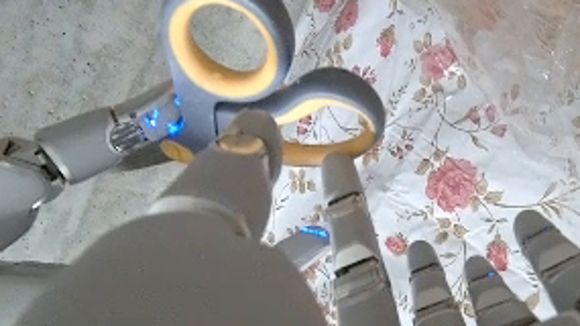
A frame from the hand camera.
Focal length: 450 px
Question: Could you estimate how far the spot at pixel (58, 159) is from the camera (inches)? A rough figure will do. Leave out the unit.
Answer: 8

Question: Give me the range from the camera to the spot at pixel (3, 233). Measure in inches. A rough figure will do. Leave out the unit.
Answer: 8

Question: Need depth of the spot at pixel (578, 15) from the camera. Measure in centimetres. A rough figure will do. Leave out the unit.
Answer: 39

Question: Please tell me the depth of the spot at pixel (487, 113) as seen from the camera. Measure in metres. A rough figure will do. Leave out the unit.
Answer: 0.66

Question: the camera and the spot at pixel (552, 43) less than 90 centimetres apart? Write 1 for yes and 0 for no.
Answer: 1

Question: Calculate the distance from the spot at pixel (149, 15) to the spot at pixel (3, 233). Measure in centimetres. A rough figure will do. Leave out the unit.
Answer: 79

